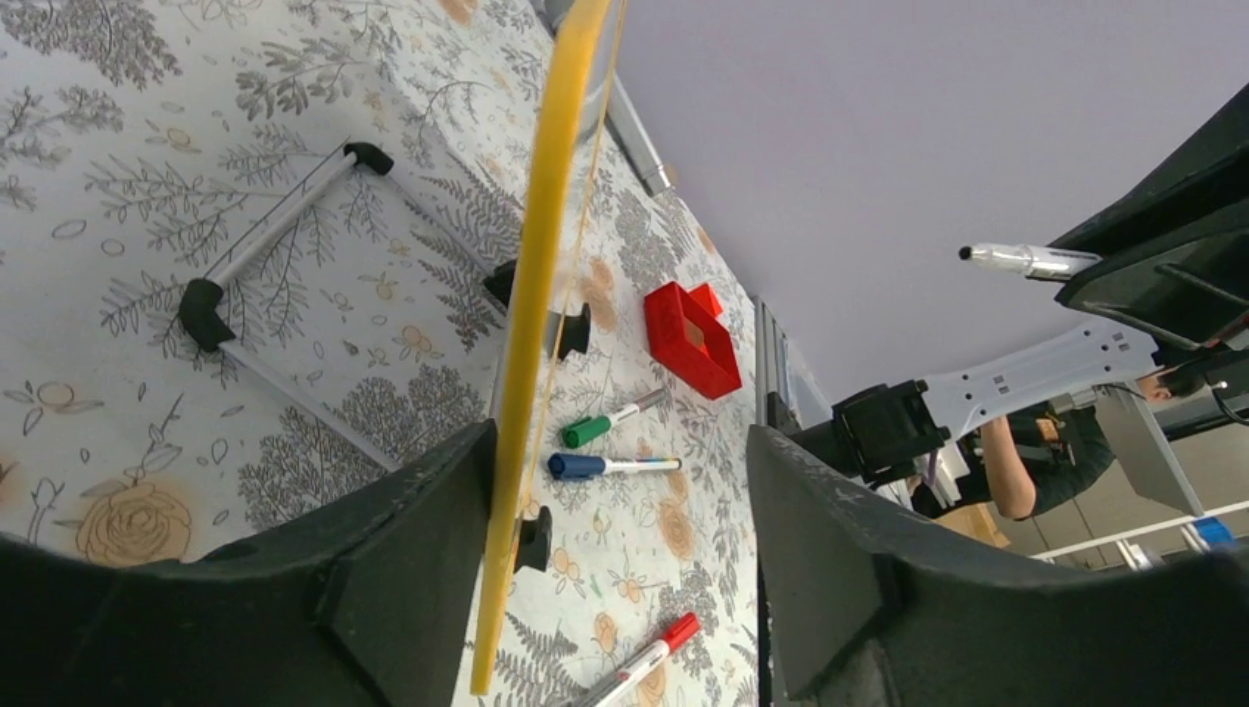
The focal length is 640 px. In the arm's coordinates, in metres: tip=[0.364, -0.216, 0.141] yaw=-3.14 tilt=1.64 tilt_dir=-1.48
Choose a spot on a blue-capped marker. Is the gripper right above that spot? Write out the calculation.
Blue-capped marker: at (575, 467)
Going straight down, the gripper lands at: (307, 599)
Offset right in the picture: about 0.110 m
Offset up in the picture: about 0.114 m
Picture right, in the arm's axes = (cos(yaw), sin(yaw)) = (cos(-3.14), sin(-3.14)) = (-1.000, -0.002)
Picture up, in the arm's axes = (-sin(yaw), cos(yaw)) = (0.002, -1.000)
Move = offset right * picture right + offset up * picture up = 0.110 * (-1.000, -0.002) + 0.114 * (0.002, -1.000) = (-0.110, -0.114) m
New position = tip + move = (0.364, -0.216) + (-0.110, -0.114) = (0.254, -0.330) m
Distance to move = sqrt((-0.110)^2 + (-0.114)^2) = 0.158 m
Lined up (within 0.02 m)? 0.158 >= 0.02, so no
